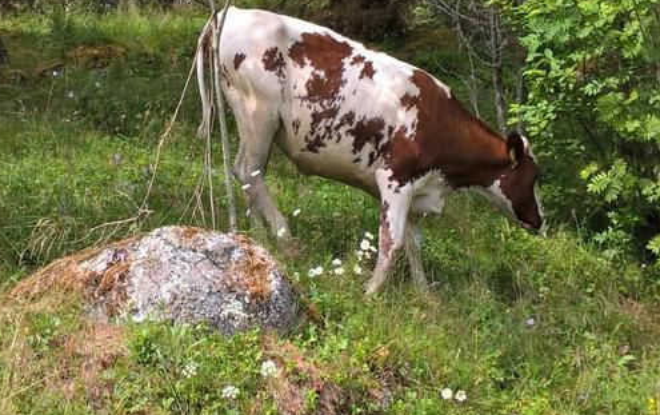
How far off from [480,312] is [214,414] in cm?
235

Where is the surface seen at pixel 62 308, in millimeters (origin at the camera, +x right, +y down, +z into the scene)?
(-1345, 512, 4438)

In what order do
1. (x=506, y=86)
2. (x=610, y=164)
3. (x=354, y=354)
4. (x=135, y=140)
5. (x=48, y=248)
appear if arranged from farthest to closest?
1. (x=506, y=86)
2. (x=135, y=140)
3. (x=610, y=164)
4. (x=48, y=248)
5. (x=354, y=354)

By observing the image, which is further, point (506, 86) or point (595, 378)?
point (506, 86)

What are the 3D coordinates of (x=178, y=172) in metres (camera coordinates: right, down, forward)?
(-1.35, -0.31, 7.93)

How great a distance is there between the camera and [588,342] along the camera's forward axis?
5.64 meters

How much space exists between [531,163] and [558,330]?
1611 mm

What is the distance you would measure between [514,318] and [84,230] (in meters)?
2.86

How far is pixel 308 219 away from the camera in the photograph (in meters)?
7.31

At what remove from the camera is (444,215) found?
322 inches

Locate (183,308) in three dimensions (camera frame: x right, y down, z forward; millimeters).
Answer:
(-728, 502, 4447)

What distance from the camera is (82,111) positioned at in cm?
990

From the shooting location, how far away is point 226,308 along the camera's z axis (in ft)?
14.9

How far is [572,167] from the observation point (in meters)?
7.88

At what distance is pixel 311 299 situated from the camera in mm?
5179

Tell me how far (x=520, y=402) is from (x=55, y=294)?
241 centimetres

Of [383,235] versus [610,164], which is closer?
[383,235]

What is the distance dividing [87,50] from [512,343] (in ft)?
29.5

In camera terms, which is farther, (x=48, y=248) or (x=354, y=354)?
(x=48, y=248)

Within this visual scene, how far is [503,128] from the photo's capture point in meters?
9.28

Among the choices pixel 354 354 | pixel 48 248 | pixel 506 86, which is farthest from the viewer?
pixel 506 86

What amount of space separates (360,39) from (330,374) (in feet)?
34.1

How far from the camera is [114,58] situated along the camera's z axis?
12.5 metres
